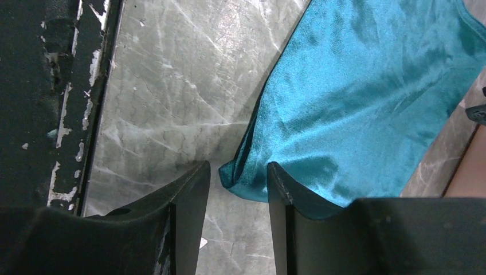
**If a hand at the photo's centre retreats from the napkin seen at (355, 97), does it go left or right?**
left

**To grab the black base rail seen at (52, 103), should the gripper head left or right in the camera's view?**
left

